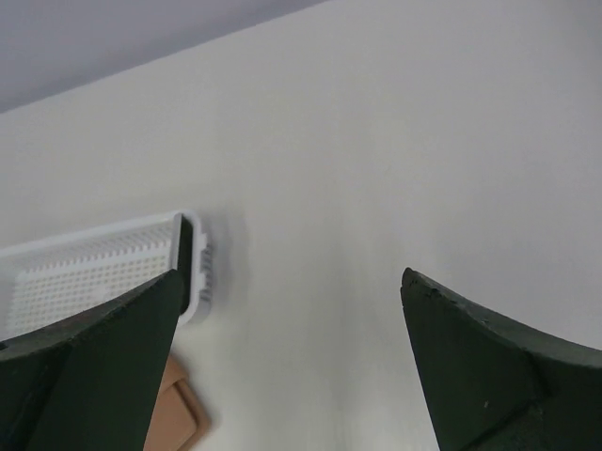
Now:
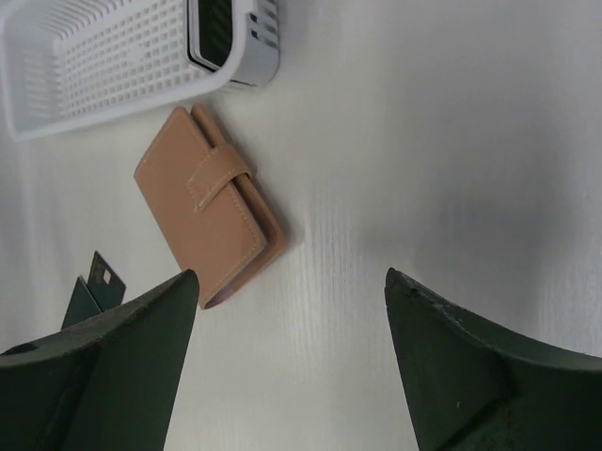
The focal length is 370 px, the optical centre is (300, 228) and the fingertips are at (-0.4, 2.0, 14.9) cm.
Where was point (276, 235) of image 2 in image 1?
[203, 422]
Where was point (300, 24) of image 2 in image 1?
[224, 289]
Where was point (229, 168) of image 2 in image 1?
[172, 375]
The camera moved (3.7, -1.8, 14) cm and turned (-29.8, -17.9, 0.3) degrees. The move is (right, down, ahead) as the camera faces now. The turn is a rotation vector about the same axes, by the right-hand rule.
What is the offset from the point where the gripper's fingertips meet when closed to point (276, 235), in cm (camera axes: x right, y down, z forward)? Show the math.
In image 1: (203, 422)
Lens distortion: small
Corrected for the turn = (203, 422) rotated by (29.8, 17.9, -0.3) degrees = (328, 211)
Disparity in x = 328 - 276 = 52 px
Pixels from centre = 328 - 300 = 28 px
Depth = (focal length * move right - pixels from centre * move ahead) / disparity = (370 * 3.7 - 28 * 14) / 52 = (1369 - 392) / 52 = 977 / 52 = 18.8 cm
Right of the camera = (x - centre x) * depth / focal length = (276 - 300) * 18.8 / 370 = -1.2 cm
Down from the camera = (y - centre y) * depth / focal length = (235 - 228) * 18.8 / 370 = 0.4 cm
Offset = (right, down, depth) - fingertips = (-1.2, 0.4, 18.8) - (-0.4, 2.0, 14.9) = (-0.8, -1.6, 3.9) cm
Between the fingers? no
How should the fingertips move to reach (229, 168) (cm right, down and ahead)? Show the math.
In image 1: (172, 375)
Lens distortion: small
Corrected for the turn = (172, 375) rotated by (29.8, 17.9, -0.3) degrees = (299, 172)
Disparity in x = 299 - 229 = 70 px
Pixels from centre = 299 - 300 = -1 px
Depth = (focal length * move right - pixels from centre * move ahead) / disparity = (370 * 3.7 - (-1) * 14) / 70 = (1369 - (-14)) / 70 = 1383 / 70 = 19.8 cm
Right of the camera = (x - centre x) * depth / focal length = (229 - 300) * 19.8 / 370 = -3.8 cm
Down from the camera = (y - centre y) * depth / focal length = (168 - 228) * 19.8 / 370 = -3.2 cm
Offset = (right, down, depth) - fingertips = (-3.8, -3.2, 19.8) - (-0.4, 2.0, 14.9) = (-3.4, -5.2, 4.9) cm
Between the fingers? no
